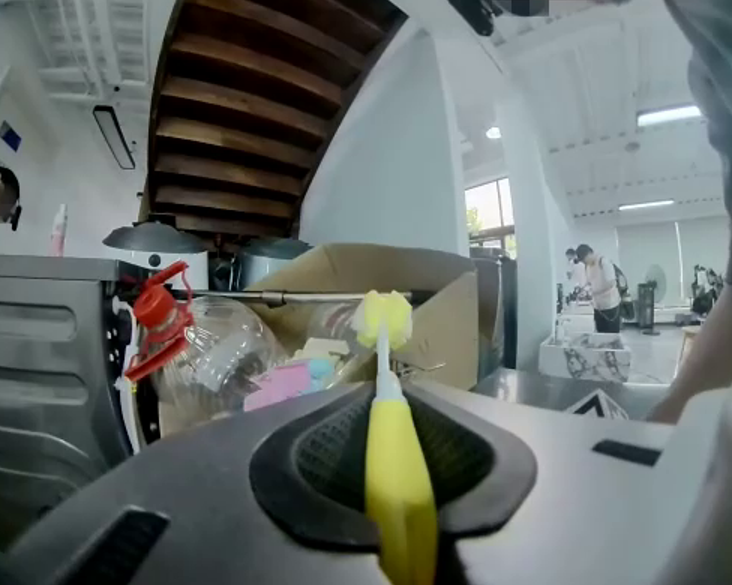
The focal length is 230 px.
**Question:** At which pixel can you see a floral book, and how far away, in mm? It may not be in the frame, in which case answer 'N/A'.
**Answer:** N/A

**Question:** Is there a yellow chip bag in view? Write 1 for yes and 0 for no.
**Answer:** 0

